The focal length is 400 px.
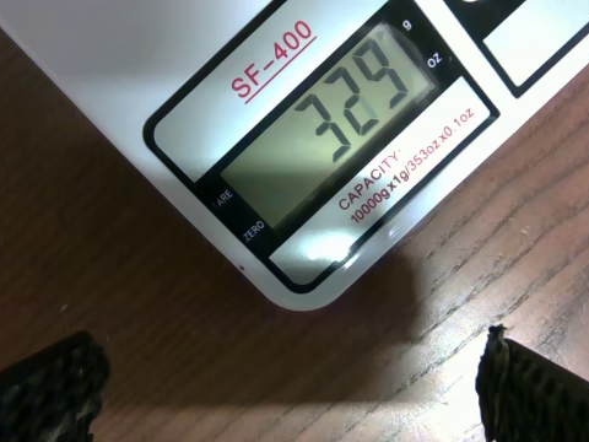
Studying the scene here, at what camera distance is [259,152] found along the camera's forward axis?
9.4 centimetres

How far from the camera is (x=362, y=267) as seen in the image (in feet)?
0.331

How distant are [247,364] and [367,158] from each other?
6.9cm

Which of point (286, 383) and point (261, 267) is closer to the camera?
point (261, 267)

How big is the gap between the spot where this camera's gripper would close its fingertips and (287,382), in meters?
0.027

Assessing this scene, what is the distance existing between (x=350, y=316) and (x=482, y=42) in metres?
0.080

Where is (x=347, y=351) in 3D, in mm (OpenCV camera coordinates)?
(16, 39, 118)

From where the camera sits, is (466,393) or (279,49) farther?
(466,393)

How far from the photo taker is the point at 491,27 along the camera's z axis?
0.095m

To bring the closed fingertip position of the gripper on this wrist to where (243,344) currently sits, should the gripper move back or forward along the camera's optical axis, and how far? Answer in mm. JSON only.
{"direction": "forward", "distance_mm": 22}

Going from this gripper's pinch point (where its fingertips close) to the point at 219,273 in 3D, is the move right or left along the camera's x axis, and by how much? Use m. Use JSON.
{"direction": "left", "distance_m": 0.021}

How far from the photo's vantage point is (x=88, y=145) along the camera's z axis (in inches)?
4.42

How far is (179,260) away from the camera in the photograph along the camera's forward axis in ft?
0.377

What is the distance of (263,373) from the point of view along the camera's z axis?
0.118 metres

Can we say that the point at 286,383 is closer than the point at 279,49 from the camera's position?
No

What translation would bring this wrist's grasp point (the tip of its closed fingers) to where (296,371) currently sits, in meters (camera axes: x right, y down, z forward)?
(0.001, 0.011, 0.023)

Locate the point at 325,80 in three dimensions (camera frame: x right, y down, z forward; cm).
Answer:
(0.7, -3.3, 9.3)

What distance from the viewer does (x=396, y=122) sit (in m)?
0.096

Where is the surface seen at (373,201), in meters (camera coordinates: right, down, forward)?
(0.020, -0.005, 0.098)

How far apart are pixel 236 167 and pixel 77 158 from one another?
51 millimetres

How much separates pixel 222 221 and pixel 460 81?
2.63 inches

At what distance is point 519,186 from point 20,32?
0.133m

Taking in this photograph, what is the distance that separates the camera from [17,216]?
4.44 inches

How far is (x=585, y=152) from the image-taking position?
0.116 meters

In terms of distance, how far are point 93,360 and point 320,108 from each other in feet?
0.259
